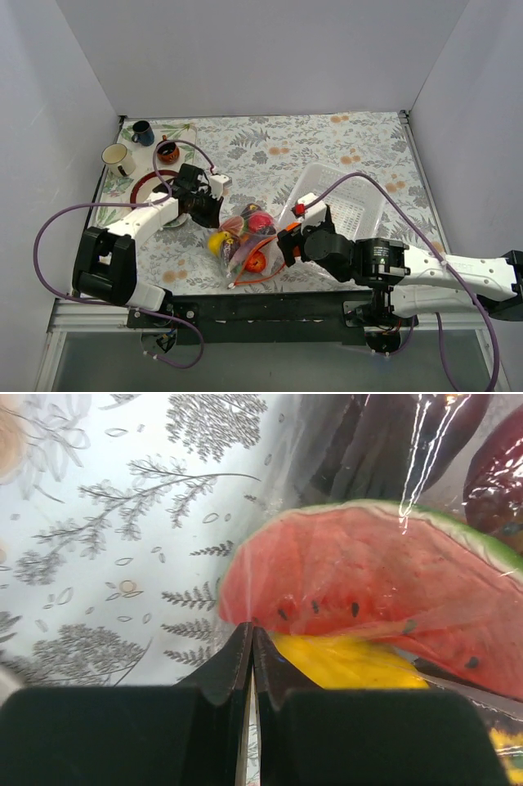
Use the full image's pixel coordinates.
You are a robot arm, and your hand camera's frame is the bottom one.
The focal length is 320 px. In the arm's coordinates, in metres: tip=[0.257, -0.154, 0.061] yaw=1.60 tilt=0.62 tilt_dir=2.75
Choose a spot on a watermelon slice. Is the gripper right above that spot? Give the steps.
Watermelon slice: at (368, 578)
Going straight down, the gripper lands at: (246, 623)
Gap right in the picture ~ 0.037 m
Gap up in the picture ~ 0.032 m
Picture right, in the arm's axes = (cos(yaw), sin(yaw)) = (cos(1.60), sin(1.60)) = (-0.029, 1.000)
Picture up, in the arm's axes = (-sin(yaw), cos(yaw)) = (-1.000, -0.029)
Move = gap right * picture right + gap up * picture up = 0.037 * (-0.029, 1.000) + 0.032 * (-1.000, -0.029) = (-0.033, 0.036) m
New position = tip + move = (0.257, -0.154) + (-0.033, 0.036) = (0.224, -0.118) m
Length of the move = sqrt((-0.033)**2 + 0.036**2) = 0.049 m
Lined up (within 0.02 m)? 0.049 >= 0.02, so no
